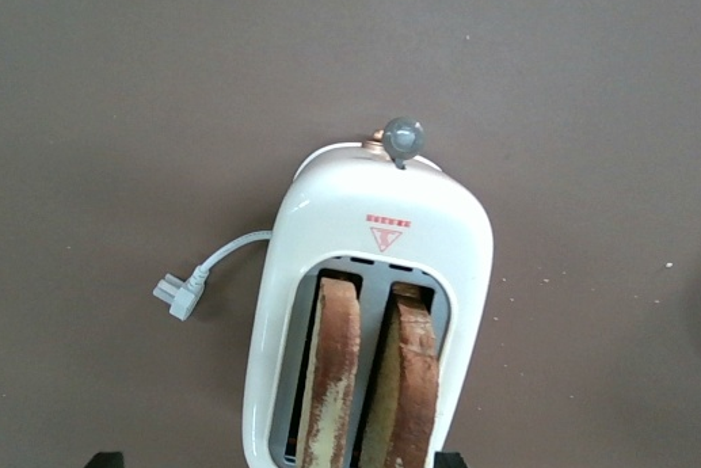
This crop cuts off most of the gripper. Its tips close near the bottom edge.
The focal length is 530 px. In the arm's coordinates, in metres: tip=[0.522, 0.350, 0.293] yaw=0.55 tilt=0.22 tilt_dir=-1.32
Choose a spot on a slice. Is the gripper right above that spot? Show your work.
Slice: at (334, 345)
Going straight down, the gripper lands at: (311, 299)
Offset right in the picture ≈ 0.016 m
Offset up in the picture ≈ 0.007 m (as if seen from straight overhead; perspective puts the point's pixel below the landing spot)
Picture right, in the arm's axes = (cos(yaw), sin(yaw)) = (cos(0.55), sin(0.55)) = (0.853, 0.523)
Picture up, in the arm's axes = (-sin(yaw), cos(yaw)) = (-0.523, 0.853)
Move = offset right × picture right + offset up × picture up = 0.016 × (0.853, 0.523) + 0.007 × (-0.523, 0.853) = (0.010, 0.014) m
New position = tip + move = (0.522, 0.350) + (0.010, 0.014) = (0.532, 0.364) m
Length of the move = √(0.010² + 0.014²) = 0.017 m
Lined up (within 0.02 m)? 0.017 < 0.02, so yes
